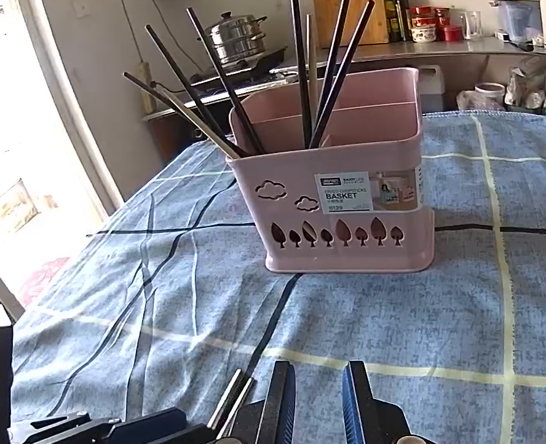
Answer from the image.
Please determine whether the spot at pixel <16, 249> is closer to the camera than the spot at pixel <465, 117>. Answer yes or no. No
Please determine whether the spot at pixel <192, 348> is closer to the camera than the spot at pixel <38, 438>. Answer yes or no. No
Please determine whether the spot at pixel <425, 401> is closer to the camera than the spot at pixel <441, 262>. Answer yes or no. Yes
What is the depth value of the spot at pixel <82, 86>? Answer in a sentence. The image puts the spot at pixel <82, 86> at a depth of 1316 mm.
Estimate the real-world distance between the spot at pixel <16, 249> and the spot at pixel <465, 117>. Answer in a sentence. The actual distance between the spot at pixel <16, 249> and the spot at pixel <465, 117> is close to 3747 mm.
